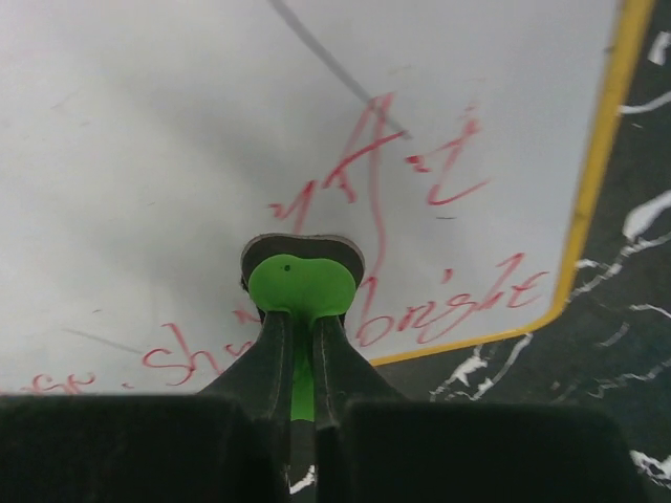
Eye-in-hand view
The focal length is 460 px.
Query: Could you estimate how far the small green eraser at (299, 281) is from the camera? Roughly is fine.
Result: 126 mm
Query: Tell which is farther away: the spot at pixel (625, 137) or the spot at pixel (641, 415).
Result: the spot at pixel (641, 415)
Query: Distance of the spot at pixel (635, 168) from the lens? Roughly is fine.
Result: 192 mm
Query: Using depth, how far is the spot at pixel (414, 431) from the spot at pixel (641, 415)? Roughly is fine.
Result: 241 mm
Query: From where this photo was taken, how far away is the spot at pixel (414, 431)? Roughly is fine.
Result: 33 mm
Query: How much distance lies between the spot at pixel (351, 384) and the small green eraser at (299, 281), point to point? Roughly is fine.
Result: 47 mm
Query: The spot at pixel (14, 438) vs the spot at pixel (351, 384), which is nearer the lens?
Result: the spot at pixel (14, 438)
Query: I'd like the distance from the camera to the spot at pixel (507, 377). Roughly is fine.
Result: 220 mm
